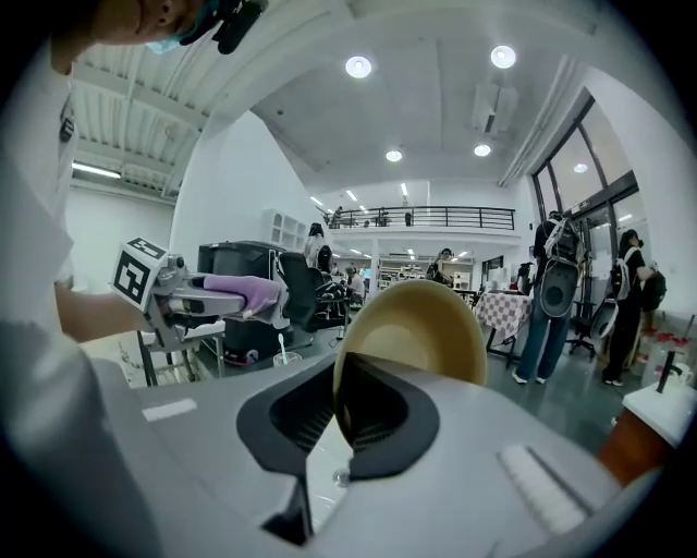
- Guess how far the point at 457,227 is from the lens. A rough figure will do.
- Around 460 cm.
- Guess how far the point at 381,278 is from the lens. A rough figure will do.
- Around 605 cm.
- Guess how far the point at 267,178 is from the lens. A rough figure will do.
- Around 262 cm.
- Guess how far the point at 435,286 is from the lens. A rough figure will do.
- Around 12 cm.
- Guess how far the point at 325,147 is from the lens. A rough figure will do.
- Around 493 cm.
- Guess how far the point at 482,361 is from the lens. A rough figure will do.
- Around 11 cm.
